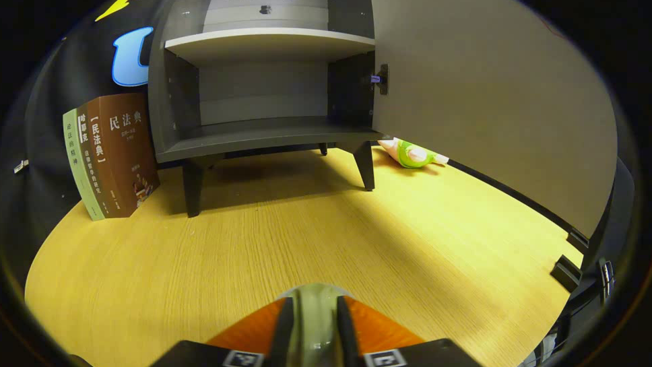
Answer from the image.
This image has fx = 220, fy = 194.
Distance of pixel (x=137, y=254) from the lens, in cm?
About 20.7 cm.
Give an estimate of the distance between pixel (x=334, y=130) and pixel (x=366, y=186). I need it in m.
About 0.139 m.
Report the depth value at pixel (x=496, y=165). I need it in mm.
About 160 mm.
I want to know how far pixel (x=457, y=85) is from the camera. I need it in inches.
About 7.2 in.
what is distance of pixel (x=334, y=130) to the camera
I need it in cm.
About 34.0 cm.
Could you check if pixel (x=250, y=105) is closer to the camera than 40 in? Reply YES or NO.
YES.
